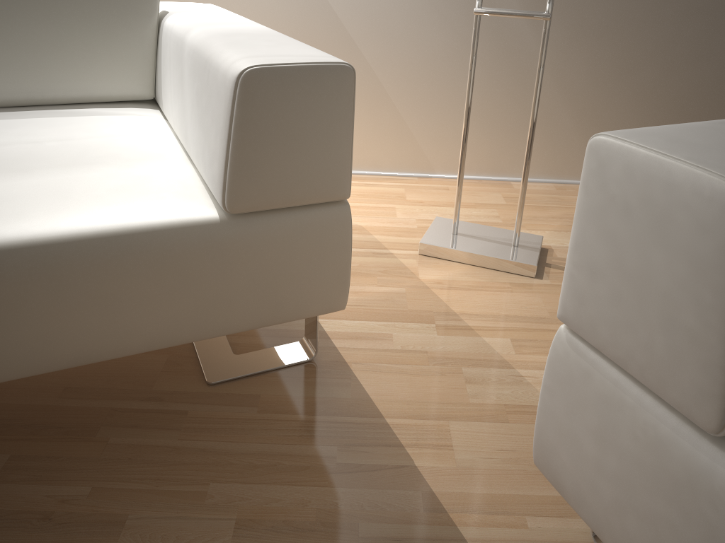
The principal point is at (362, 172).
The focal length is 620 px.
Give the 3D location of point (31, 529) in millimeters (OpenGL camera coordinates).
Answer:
(-424, -458, -794)

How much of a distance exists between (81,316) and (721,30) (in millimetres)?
1991

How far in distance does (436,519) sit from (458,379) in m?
0.30

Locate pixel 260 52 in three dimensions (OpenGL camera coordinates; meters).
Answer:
(-0.14, 0.16, -0.85)

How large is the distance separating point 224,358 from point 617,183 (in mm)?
833

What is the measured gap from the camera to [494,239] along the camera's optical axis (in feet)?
5.22

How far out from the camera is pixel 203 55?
3.05 feet

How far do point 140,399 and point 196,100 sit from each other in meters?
0.51

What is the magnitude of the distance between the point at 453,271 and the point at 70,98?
0.93 m

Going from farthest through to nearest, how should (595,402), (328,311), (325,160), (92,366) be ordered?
(92,366)
(328,311)
(325,160)
(595,402)

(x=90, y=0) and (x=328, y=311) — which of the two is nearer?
(x=328, y=311)

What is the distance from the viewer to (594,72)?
1.99m

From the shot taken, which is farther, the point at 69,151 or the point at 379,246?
the point at 379,246

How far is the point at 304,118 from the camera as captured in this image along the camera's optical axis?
0.82m

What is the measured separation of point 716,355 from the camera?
462 millimetres

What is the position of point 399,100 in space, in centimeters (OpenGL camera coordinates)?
(12, 24, -203)

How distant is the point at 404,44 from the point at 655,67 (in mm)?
810

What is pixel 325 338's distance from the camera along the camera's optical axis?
1213mm

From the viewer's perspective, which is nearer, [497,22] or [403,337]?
[403,337]

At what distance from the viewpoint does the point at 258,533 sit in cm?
80

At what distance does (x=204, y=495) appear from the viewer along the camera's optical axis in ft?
2.81

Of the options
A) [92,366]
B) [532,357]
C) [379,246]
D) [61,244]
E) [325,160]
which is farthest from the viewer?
[379,246]

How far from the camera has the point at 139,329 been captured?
32.3 inches
